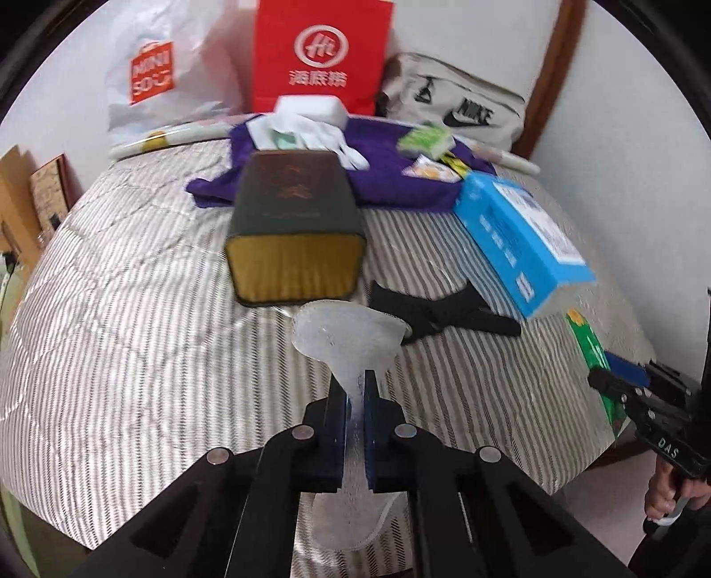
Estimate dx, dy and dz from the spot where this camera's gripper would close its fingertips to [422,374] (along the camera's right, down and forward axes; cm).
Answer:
(4.7, 0.8, 4.0)

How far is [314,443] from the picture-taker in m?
0.07

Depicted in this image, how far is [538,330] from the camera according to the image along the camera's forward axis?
21.2 cm

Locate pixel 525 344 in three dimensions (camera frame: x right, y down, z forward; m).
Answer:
(0.150, 0.031, 0.199)

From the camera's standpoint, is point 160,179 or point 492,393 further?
point 160,179

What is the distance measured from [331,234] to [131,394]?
0.528 ft

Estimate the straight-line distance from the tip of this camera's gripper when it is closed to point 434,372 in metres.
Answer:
0.07

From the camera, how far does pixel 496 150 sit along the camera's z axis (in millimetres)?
443

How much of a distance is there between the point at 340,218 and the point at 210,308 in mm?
107

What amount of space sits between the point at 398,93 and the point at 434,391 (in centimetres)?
52.6

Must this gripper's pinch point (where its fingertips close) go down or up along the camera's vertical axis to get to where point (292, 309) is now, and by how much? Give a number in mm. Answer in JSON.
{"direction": "up", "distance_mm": 34}

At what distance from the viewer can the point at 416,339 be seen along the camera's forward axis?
18.4 cm

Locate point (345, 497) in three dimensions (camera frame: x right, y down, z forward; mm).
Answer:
(-2, 70, 84)

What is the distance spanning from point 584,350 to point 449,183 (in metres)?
0.21

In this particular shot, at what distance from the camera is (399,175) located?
24.5 centimetres

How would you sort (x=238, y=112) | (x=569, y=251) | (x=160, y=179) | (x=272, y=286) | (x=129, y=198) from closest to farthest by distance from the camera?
(x=272, y=286), (x=569, y=251), (x=129, y=198), (x=160, y=179), (x=238, y=112)

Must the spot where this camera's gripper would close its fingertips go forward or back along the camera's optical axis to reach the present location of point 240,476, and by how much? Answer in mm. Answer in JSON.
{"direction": "back", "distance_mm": 70}

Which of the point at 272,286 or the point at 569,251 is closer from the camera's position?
the point at 272,286

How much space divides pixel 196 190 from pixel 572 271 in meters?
0.35

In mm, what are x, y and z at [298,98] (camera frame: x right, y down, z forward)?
(-63, -256, 253)

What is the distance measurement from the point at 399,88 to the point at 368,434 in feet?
1.86

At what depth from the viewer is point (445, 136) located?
0.30m

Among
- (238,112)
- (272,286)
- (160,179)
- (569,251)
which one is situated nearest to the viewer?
(272,286)

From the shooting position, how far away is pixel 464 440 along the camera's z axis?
14.7 centimetres

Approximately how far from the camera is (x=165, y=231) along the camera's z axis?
209mm

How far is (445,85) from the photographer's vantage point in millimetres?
369

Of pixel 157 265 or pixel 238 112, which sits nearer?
pixel 157 265
